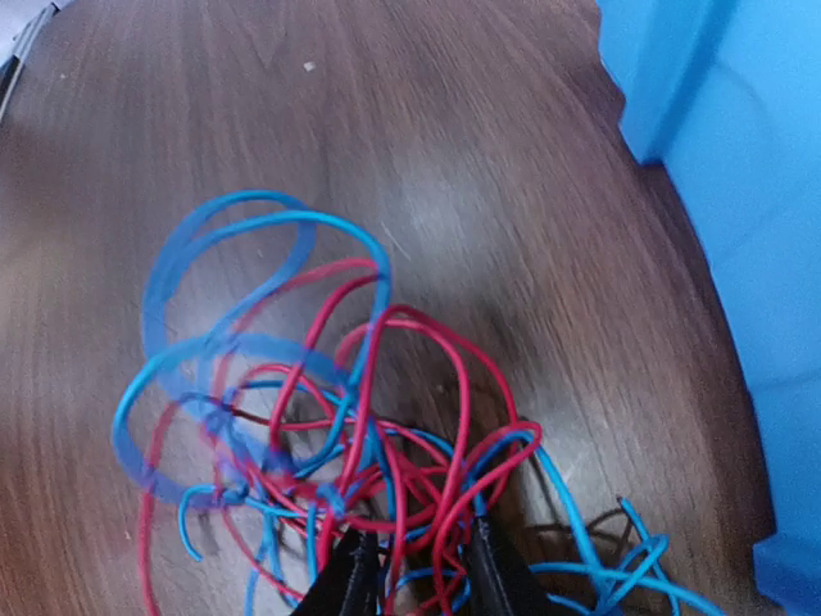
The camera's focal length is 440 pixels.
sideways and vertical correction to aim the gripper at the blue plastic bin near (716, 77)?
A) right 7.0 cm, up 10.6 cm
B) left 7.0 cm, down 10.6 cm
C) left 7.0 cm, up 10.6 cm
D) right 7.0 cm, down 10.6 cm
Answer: A
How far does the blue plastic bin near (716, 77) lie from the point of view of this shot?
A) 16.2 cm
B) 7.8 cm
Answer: B
